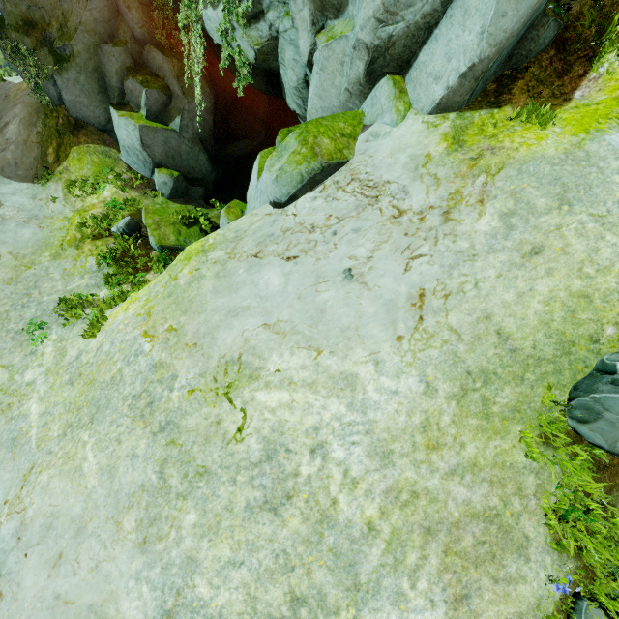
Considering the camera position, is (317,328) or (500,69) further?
(500,69)

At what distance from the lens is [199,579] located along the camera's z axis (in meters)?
4.96

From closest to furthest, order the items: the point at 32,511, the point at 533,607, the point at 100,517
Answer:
the point at 533,607 < the point at 100,517 < the point at 32,511

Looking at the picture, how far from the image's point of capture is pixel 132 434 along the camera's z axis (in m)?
6.06

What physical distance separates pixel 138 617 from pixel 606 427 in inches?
295

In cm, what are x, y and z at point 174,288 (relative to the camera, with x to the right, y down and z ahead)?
(-317, -49, 727)

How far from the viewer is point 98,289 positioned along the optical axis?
36.9 ft

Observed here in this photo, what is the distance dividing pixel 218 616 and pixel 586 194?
8739mm

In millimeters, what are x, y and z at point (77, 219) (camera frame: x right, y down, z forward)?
(-9461, -3693, 12641)

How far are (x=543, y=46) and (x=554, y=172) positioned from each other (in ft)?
9.12

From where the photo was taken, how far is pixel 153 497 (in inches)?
218

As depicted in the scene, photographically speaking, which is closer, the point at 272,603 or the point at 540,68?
the point at 272,603

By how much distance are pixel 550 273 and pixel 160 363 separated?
7.42m

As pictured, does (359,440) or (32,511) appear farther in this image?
(32,511)

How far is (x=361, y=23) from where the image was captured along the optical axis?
6008 millimetres

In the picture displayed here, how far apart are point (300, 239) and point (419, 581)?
6.04 m

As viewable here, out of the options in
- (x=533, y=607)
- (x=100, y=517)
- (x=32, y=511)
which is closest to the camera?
(x=533, y=607)

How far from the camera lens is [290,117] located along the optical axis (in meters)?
19.8

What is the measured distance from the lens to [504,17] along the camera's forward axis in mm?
4902

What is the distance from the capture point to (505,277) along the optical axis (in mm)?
4922

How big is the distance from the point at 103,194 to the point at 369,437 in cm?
1451

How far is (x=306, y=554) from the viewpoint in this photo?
469 centimetres

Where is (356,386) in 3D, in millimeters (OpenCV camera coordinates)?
(773, 1266, 5098)
